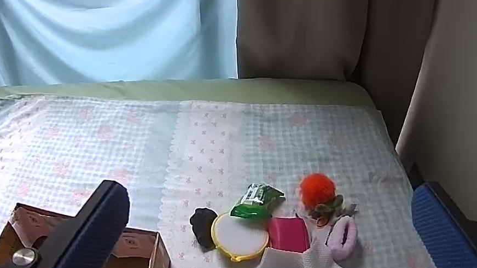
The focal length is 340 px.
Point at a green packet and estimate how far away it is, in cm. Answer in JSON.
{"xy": [257, 200], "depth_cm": 61.7}
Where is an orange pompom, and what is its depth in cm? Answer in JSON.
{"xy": [315, 189], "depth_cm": 63.4}
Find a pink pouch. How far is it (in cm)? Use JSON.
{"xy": [288, 233], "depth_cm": 56.8}
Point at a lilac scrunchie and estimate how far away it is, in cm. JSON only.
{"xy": [343, 238], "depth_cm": 55.4}
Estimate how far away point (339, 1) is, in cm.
87.0
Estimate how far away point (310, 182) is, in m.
0.645
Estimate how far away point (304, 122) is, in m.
0.867
